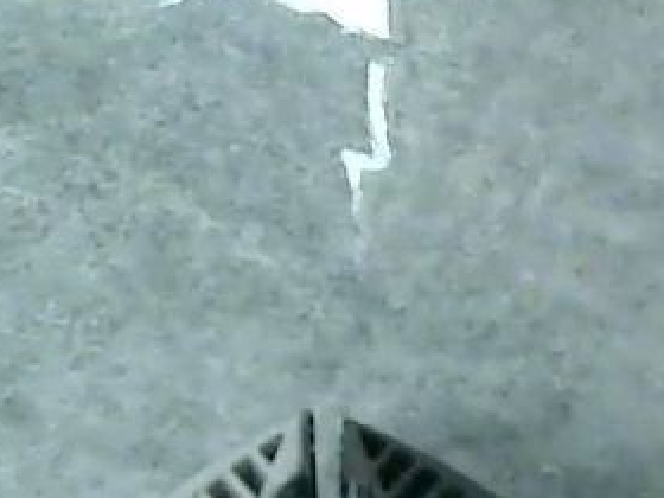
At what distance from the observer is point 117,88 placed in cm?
17.0

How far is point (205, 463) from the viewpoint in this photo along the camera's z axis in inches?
6.00

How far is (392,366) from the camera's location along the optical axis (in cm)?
15.6

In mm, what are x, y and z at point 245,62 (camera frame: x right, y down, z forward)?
(-14, -29, 171)

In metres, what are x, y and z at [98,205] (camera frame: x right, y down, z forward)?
(-0.035, -0.007, 0.164)

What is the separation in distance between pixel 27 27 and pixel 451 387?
87 mm

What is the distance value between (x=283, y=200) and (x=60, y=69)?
4.1 centimetres

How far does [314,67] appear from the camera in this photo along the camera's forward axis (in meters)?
0.17

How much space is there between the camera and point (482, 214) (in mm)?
162

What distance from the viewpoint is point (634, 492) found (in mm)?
149

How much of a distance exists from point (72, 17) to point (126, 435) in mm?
67

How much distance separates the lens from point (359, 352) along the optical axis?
0.16 metres

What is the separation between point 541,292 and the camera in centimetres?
15.8

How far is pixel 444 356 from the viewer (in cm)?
15.6

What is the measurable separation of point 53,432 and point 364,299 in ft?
0.16

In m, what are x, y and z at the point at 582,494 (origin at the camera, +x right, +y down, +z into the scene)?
(0.035, 0.035, 0.149)

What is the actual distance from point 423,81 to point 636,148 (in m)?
0.04
